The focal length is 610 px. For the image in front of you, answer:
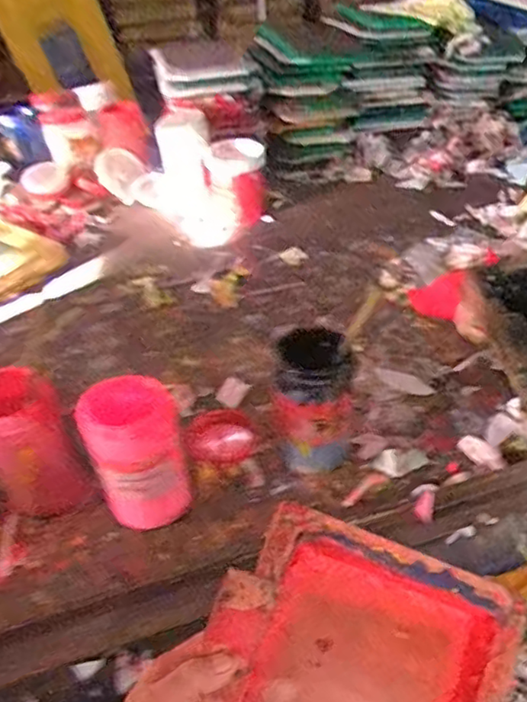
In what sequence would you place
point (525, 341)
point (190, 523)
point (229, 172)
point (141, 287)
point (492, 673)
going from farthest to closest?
point (229, 172)
point (141, 287)
point (525, 341)
point (190, 523)
point (492, 673)

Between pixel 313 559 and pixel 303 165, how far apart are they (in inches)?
43.32

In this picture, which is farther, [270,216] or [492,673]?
[270,216]

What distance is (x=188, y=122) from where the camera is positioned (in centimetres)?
124.9

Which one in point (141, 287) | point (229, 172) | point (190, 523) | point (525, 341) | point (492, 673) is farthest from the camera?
point (229, 172)

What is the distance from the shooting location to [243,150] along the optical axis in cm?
127.6

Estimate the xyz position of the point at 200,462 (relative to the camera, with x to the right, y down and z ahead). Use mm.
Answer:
(-81, 147, 785)

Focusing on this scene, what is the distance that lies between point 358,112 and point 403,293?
1.830ft

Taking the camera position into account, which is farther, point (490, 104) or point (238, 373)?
point (490, 104)

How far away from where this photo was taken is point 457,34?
4.689 ft

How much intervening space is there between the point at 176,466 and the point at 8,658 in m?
0.264

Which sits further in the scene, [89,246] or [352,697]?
[89,246]

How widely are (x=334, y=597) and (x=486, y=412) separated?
0.458 metres

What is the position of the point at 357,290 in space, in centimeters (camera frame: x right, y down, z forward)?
(16.6, -10.0, 110.8)

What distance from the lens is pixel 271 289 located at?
3.676ft

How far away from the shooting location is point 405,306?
105.4cm

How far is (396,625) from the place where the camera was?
0.471 meters

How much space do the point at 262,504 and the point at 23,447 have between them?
0.927 feet

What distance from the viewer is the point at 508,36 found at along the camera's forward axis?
1484mm

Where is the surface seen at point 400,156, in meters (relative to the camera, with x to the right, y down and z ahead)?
(0.310, -0.421, 1.466)

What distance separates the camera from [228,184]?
1272mm

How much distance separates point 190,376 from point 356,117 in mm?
800

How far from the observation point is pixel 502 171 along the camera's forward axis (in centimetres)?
140.8
